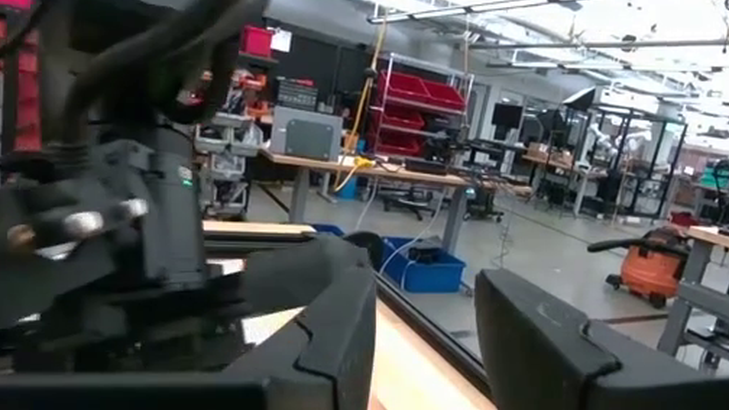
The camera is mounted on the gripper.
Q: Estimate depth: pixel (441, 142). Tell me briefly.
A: About 4.18 m.
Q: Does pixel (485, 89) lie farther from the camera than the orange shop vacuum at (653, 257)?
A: yes
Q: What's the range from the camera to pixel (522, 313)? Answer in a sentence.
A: I'd say 0.08 m.
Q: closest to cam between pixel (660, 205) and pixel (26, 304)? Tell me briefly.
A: Pixel (26, 304), I think.
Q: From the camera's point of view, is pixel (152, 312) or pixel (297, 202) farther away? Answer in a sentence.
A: Pixel (297, 202) is further.
